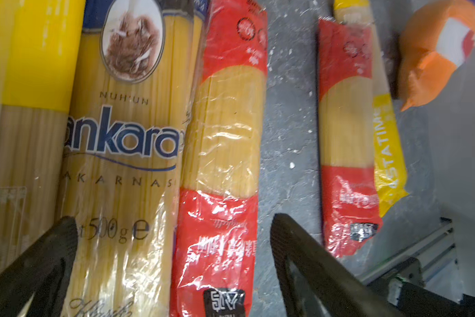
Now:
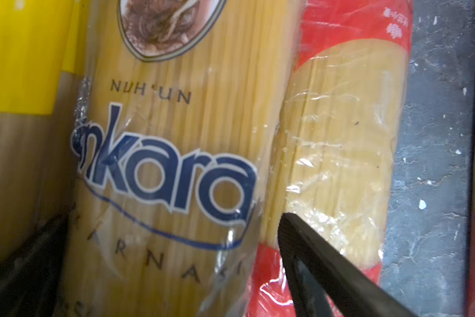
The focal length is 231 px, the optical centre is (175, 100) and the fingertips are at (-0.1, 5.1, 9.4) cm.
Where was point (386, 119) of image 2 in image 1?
[253, 110]
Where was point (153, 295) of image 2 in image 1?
[138, 195]
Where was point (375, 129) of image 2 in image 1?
[246, 116]
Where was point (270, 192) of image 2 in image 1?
[189, 157]
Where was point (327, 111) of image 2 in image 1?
[219, 107]
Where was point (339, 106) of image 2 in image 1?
[226, 103]
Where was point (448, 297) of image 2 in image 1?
[312, 223]
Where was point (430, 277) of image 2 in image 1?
[300, 211]
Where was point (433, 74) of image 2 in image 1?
[291, 84]
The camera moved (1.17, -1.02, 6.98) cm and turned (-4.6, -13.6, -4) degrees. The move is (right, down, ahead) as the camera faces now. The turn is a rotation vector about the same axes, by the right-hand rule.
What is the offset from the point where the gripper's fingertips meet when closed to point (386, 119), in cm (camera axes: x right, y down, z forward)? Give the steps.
Same point in image 1: (253, 110)
Lens distortion: small
Without the rotation = (253, 110) rotated by (4.6, 13.6, 4) degrees = (320, 100)
Disparity in x = 320 - 386 = -66 px
Pixels from centre = 320 - 175 = 145 px
Depth = (focal length * move right - pixels from centre * move ahead) / disparity = (231 * 1.17 - 145 * 6.98) / (-66) = (270.27 - 1012.1) / (-66) = -741.83 / (-66) = 11.2 cm
Right of the camera = (x - centre x) * depth / focal length = (386 - 175) * 11.2 / 231 = 10.2 cm
Down from the camera = (y - centre y) * depth / focal length = (119 - 100) * 11.2 / 231 = 0.9 cm
From the fingertips = (right, down, depth) - fingertips = (10.2, 0.9, 11.2) - (-0.1, 5.1, 9.4) = (10.3, -4.2, 1.8) cm
Between the fingers? no
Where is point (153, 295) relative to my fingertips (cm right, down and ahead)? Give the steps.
Same point in image 1: (138, 195)
Lens distortion: small
Without the rotation = (138, 195) rotated by (4.6, 13.6, 4) degrees = (188, 172)
Disparity in y = 172 - 295 = -123 px
Pixels from centre = 172 - 100 = 72 px
Depth = (focal length * move down - pixels from centre * move ahead) / disparity = (231 * (-1.02) - 72 * 6.98) / (-123) = (-235.62 - 502.56) / (-123) = -738.18 / (-123) = 6.0 cm
Right of the camera ~ -0.6 cm
Down from the camera ~ 4.8 cm
From the fingertips = (right, down, depth) - fingertips = (-0.6, 4.8, 6.0) - (-0.1, 5.1, 9.4) = (-0.5, -0.3, -3.4) cm
Between the fingers? no
